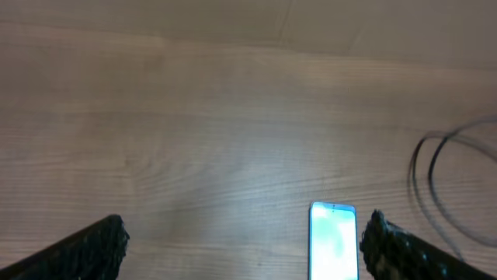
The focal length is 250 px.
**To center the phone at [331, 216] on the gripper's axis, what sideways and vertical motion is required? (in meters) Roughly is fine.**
0.13 meters to the right, 0.21 meters down

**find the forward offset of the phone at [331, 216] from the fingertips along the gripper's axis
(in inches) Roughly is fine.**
9 inches

